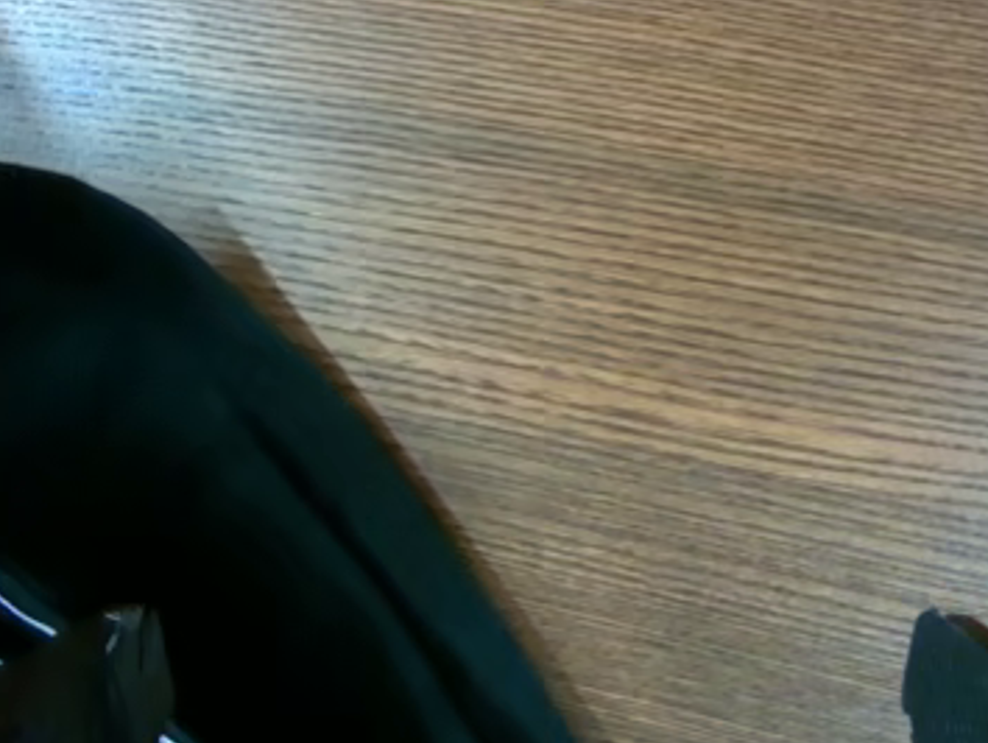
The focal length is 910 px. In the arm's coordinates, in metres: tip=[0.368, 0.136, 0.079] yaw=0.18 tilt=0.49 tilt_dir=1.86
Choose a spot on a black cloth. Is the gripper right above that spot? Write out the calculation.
Black cloth: at (32, 378)
Going straight down, the gripper lands at: (563, 517)
Gap right in the picture ≈ -0.113 m
Gap up in the picture ≈ 0.028 m
Picture right, in the arm's axes = (cos(yaw), sin(yaw)) = (cos(0.18), sin(0.18)) = (0.984, 0.179)
Picture up, in the arm's axes = (-sin(yaw), cos(yaw)) = (-0.179, 0.984)
Move = gap right × picture right + gap up × picture up = -0.113 × (0.984, 0.179) + 0.028 × (-0.179, 0.984) = (-0.116, 0.007) m
New position = tip + move = (0.368, 0.136) + (-0.116, 0.007) = (0.252, 0.143) m
Length of the move = √((-0.116)² + 0.007²) = 0.116 m
Lined up (within 0.02 m)? 0.116 ≥ 0.02, so no
